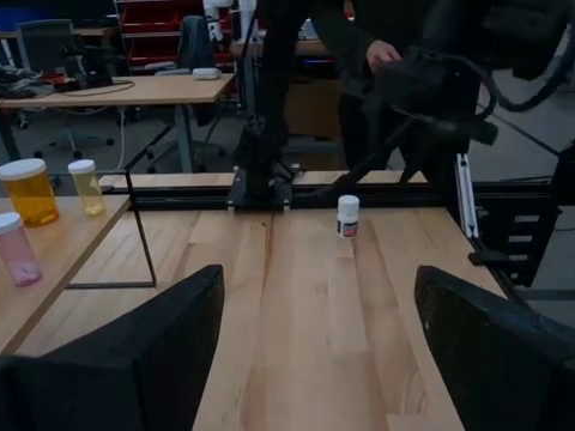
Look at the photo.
**Now find how far the spot at (295, 316) is from the spot at (278, 82).
(A) 59.7cm
(B) 37.0cm**
B

**Does the spot at (295, 316) sit beyond the 100cm mark from the camera?
(A) No
(B) Yes**
A

**Where along the depth axis is the spot at (278, 82), counting from the camera?
(A) 62.8cm
(B) 97.7cm**
A

